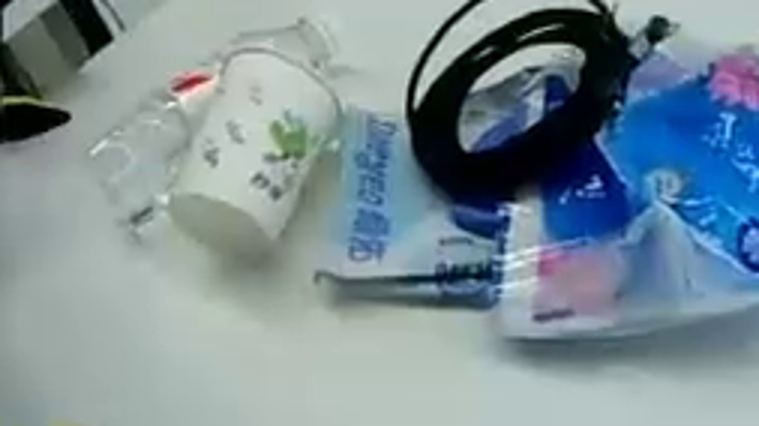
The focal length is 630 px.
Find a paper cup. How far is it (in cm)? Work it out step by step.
Location: (271, 121)
Opposite edges: (202, 242), (299, 63)
Size in pixels = √((299 - 202)² + (242 - 63)²) = 204 px
Physical size ≈ 9.5 cm
Distance = focal length × physical size / size in pixels = 630 × 9.5 / 204 = 29.3 cm
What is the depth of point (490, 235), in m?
0.249
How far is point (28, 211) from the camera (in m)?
0.408
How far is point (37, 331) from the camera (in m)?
0.297
